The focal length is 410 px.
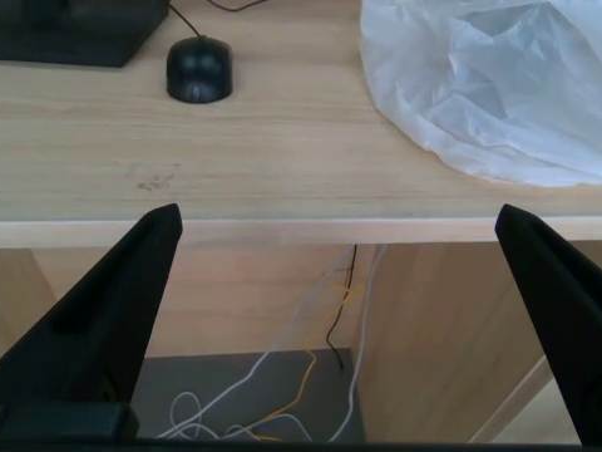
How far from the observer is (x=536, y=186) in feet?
0.829

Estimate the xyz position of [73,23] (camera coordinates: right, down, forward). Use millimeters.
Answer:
(-215, -191, 386)

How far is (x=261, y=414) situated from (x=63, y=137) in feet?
2.981

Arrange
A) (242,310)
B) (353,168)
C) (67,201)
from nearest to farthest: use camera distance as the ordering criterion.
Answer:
1. (67,201)
2. (353,168)
3. (242,310)

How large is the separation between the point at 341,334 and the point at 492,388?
2.094 feet

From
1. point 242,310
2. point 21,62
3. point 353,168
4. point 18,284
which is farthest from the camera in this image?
point 242,310

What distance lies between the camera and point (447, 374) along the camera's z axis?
0.583 metres

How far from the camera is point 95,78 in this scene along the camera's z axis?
34.4cm

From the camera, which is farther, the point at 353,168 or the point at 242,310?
the point at 242,310

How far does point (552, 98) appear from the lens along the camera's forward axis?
0.237 metres

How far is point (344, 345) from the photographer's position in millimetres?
1127

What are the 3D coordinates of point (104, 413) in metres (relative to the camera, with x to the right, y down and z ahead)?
(-0.030, 0.028, 0.061)

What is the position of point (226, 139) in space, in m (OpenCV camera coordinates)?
(-0.052, -0.058, 0.281)

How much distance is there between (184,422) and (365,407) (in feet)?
1.461

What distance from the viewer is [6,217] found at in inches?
8.33

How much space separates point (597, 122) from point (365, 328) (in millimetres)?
796

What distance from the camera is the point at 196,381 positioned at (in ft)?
3.450

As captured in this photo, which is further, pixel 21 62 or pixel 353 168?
pixel 21 62

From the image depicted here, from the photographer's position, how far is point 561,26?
212mm

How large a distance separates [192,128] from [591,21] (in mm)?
240

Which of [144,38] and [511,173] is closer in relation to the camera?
[511,173]

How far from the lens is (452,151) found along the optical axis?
0.262m

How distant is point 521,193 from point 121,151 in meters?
0.254
